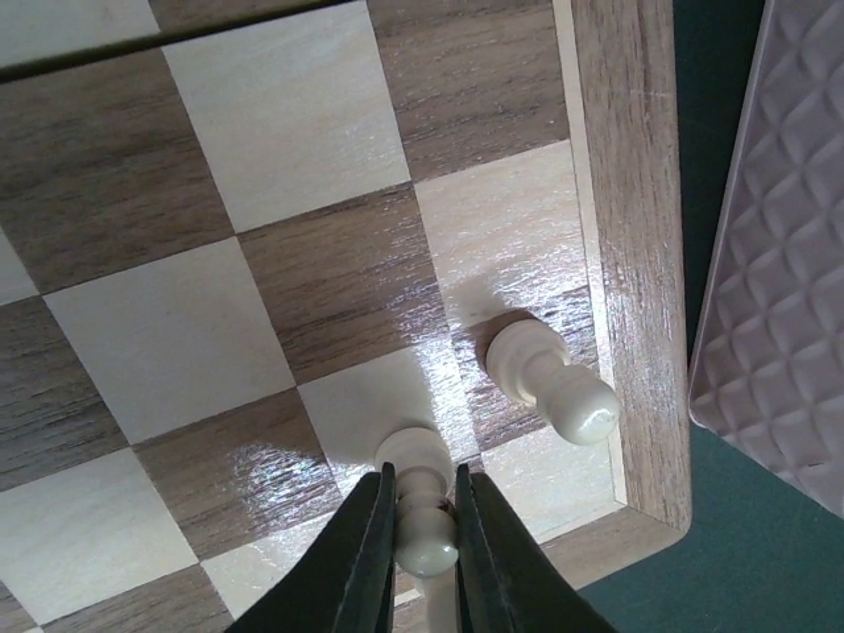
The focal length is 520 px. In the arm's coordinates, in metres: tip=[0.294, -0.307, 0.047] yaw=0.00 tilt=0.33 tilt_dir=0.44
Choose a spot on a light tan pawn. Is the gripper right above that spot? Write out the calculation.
Light tan pawn: at (425, 508)
Where the gripper would land: (427, 498)
Error right in the picture ≈ -0.003 m
Error up in the picture ≈ 0.005 m
Picture right, in the arm's axes = (cos(yaw), sin(yaw)) = (cos(0.00), sin(0.00)) = (1.000, 0.000)
Picture up, in the arm's axes = (-sin(yaw), cos(yaw)) = (0.000, 1.000)
Move = error right * picture right + error up * picture up = -0.003 * (1.000, 0.000) + 0.005 * (0.000, 1.000) = (-0.003, 0.005) m
New position = tip + move = (0.294, -0.307) + (-0.003, 0.005) = (0.291, -0.302) m
Distance to move = sqrt((-0.003)^2 + 0.005^2) = 0.006 m
Lined up (within 0.02 m)? 0.006 < 0.02, so yes
